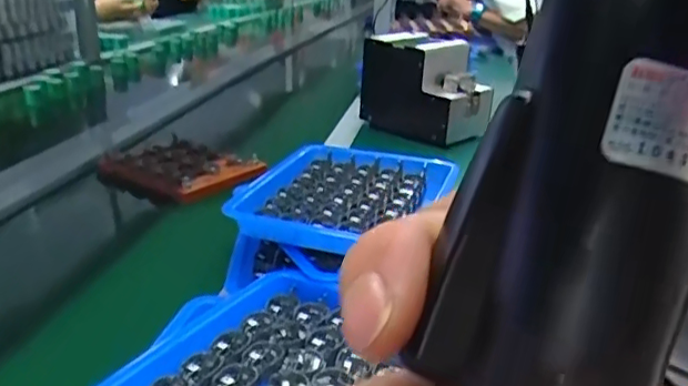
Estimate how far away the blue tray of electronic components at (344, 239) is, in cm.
62.3
